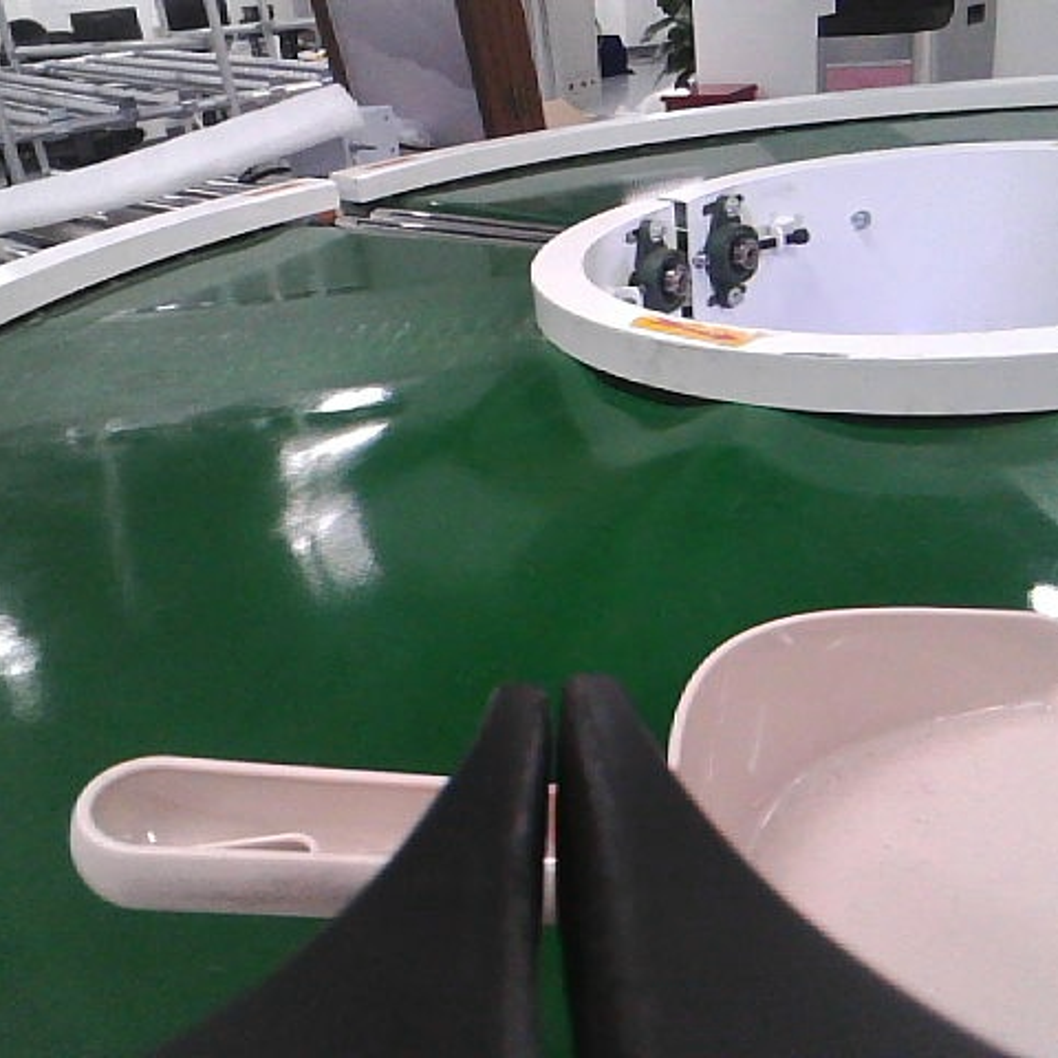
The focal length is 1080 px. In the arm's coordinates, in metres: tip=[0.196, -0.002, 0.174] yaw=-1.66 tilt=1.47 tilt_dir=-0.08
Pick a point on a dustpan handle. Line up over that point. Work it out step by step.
Dustpan handle: pixel (247, 834)
Going straight down, the gripper lands: below the picture
Error right in the picture ≈ -0.072 m
Error up in the picture ≈ 0.079 m
Picture right, in the arm's axes = (cos(yaw), sin(yaw)) = (cos(-1.66), sin(-1.66)) = (-0.089, -0.996)
Picture up, in the arm's axes = (-sin(yaw), cos(yaw)) = (0.996, -0.089)
Move = error right * picture right + error up * picture up = -0.072 * (-0.089, -0.996) + 0.079 * (0.996, -0.089) = (0.085, 0.065) m
Target = tip + move = (0.196, -0.002) + (0.085, 0.065) = (0.281, 0.063) m
Distance to move = sqrt(0.085^2 + 0.065^2) = 0.107 m
Lined up before moving (within 0.02 m)? 0.107 >= 0.02, so no
